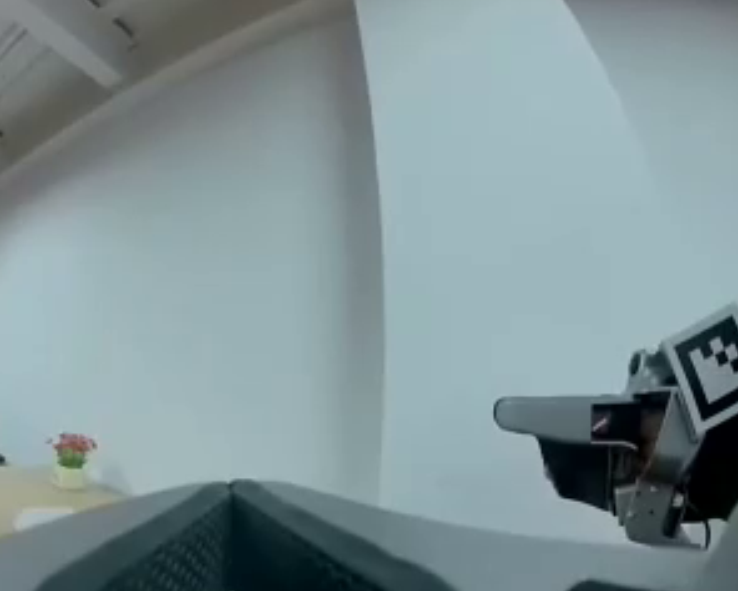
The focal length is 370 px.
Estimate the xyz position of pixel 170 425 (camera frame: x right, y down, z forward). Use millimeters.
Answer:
(-870, 612, 1495)

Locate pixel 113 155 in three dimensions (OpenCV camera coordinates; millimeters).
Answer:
(-1771, -1051, 2179)

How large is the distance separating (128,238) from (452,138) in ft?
6.118

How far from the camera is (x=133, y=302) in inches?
69.54

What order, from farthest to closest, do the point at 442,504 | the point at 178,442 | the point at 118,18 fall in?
1. the point at 118,18
2. the point at 178,442
3. the point at 442,504

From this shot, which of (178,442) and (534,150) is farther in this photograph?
(178,442)

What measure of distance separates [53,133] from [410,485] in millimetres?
3732

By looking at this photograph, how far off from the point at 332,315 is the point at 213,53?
1.889 meters

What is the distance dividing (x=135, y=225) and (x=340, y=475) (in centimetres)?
179.5

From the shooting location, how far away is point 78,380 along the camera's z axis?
5.645 ft

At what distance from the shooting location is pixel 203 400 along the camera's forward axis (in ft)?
4.919

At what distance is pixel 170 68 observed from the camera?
202.8cm

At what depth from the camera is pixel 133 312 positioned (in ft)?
5.721

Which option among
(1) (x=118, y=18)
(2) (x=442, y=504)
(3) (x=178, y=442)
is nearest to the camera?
(2) (x=442, y=504)

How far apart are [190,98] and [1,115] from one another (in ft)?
9.240

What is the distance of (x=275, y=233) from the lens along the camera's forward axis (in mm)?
1638

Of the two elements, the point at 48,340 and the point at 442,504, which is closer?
the point at 442,504

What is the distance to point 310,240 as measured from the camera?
5.196 feet

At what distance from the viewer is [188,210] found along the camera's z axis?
6.007ft

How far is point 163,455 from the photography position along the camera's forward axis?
145.9 centimetres

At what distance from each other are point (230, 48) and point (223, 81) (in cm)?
22.4

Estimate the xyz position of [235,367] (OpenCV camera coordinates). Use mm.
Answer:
(-550, 313, 1507)
